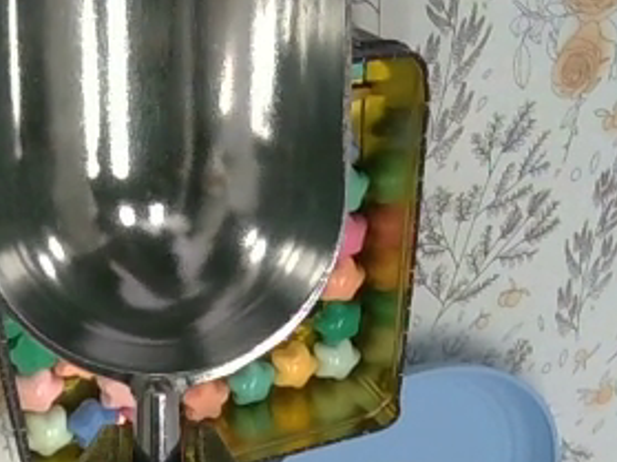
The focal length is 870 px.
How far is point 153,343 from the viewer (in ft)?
0.414

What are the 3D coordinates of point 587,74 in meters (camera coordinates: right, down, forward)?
(0.126, -0.071, 0.436)

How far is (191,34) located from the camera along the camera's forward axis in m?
0.129

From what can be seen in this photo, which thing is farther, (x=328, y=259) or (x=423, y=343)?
(x=423, y=343)

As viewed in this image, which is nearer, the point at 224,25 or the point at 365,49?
the point at 224,25

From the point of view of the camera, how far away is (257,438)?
1.281 ft

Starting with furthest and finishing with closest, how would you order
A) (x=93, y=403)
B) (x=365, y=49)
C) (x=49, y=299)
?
(x=93, y=403)
(x=365, y=49)
(x=49, y=299)

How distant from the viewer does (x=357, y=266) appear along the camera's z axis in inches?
15.80

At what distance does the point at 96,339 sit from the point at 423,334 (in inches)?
13.64

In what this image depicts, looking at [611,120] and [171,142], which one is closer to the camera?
[171,142]

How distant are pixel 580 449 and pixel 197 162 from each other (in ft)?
1.597

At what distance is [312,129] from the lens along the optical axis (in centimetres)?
13.1

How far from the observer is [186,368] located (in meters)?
0.126

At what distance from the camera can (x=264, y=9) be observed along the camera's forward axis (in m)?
0.131

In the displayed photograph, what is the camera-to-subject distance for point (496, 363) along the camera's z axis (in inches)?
19.33

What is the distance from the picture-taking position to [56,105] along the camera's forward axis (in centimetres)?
12.5

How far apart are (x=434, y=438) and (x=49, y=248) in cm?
39.2

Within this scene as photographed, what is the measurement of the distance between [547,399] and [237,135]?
0.433 metres

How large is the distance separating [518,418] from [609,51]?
0.195m

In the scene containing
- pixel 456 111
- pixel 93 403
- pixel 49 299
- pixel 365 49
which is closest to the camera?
pixel 49 299

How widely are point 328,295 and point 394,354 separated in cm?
4.1

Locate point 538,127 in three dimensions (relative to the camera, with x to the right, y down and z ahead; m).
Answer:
(0.106, -0.047, 0.436)

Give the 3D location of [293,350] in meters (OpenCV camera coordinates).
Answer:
(-0.008, 0.055, 0.404)
